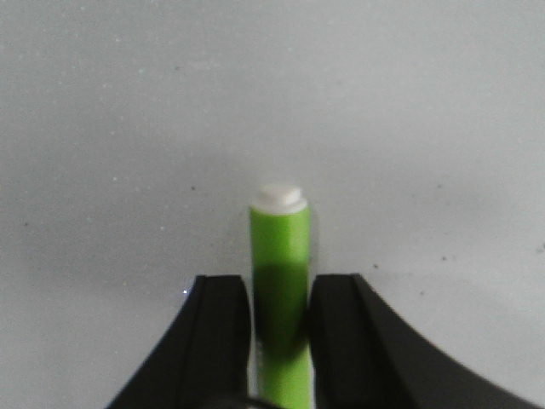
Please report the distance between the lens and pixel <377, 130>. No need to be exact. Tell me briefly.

Pixel <377, 130> sits 12 centimeters from the camera.

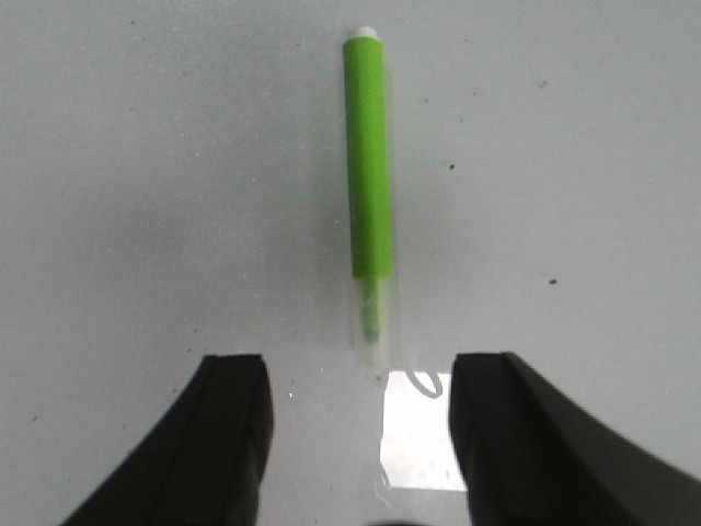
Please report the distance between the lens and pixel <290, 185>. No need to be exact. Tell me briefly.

Pixel <290, 185> sits 23 centimeters from the camera.

